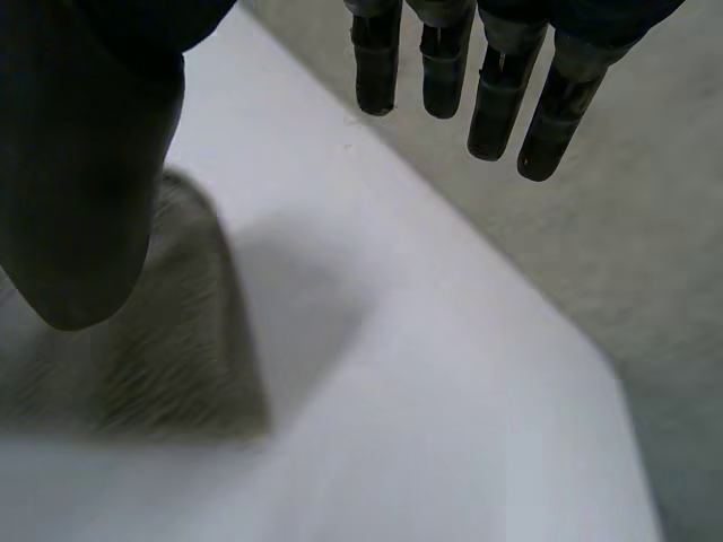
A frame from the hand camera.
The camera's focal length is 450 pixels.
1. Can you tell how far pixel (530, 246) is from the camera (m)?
0.526
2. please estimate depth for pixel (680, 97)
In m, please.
0.418
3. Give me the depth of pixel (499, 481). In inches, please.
10.4
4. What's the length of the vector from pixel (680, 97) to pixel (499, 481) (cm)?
39.6
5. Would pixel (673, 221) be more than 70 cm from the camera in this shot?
no
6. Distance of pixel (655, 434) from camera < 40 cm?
no
